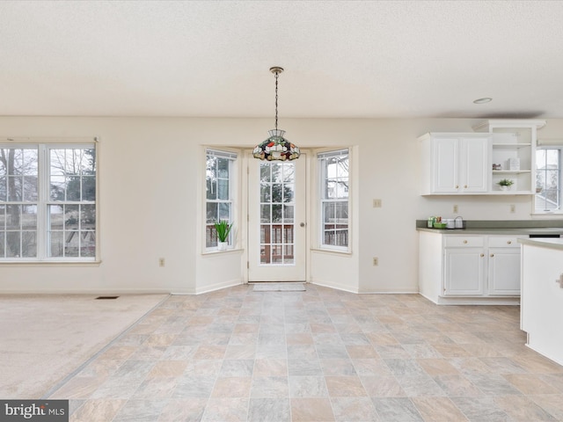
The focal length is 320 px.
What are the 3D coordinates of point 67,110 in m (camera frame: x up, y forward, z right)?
(1.27, 4.01, -2.70)

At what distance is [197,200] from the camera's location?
4332 millimetres

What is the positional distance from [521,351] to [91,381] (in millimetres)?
3162

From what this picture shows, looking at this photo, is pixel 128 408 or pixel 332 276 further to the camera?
pixel 332 276

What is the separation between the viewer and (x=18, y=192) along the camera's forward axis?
14.1 ft

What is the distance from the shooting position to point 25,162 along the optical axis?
170 inches

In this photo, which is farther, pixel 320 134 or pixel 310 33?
pixel 320 134

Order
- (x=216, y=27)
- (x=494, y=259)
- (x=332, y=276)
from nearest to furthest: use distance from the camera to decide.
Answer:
(x=216, y=27), (x=494, y=259), (x=332, y=276)

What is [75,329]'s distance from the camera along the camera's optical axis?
299 cm

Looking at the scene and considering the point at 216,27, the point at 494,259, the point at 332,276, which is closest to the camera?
the point at 216,27

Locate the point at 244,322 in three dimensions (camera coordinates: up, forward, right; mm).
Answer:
(-1114, 3188, -374)

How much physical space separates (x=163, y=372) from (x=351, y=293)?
9.07 ft

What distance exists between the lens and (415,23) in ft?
7.08

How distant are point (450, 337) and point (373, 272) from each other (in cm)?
158

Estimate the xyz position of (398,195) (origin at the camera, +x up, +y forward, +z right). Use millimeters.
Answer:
(211, 4355, 1607)

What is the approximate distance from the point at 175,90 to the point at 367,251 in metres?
3.10

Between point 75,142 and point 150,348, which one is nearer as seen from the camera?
point 150,348

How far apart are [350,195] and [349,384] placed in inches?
113

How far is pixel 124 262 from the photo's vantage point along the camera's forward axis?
4.28m

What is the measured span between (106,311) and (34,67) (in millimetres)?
2502

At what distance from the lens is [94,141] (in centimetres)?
425

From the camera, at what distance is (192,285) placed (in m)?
4.30

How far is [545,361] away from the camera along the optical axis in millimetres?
2342
